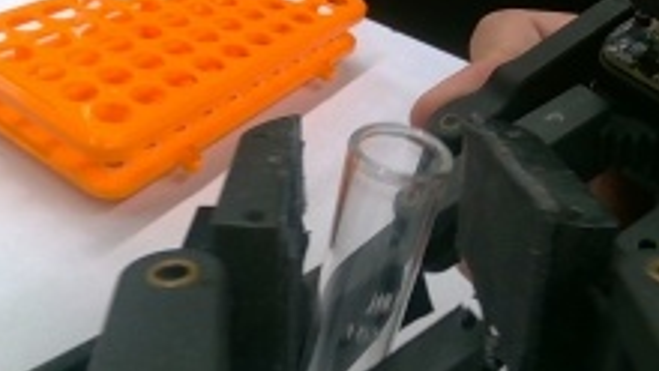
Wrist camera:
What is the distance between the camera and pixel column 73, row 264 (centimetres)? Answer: Maybe 28.6 cm.
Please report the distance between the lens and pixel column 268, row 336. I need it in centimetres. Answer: Approximately 8.0 cm.
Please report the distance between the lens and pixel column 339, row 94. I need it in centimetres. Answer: I'd say 44.0 cm.
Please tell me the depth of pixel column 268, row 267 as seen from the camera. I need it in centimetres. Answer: 7.7 cm.
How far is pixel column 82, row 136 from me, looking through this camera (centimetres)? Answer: It's about 28.1 cm away.
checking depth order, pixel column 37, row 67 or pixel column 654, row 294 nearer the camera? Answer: Pixel column 654, row 294 is nearer the lens.
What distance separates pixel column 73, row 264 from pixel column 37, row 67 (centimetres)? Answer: Close to 10.1 cm.
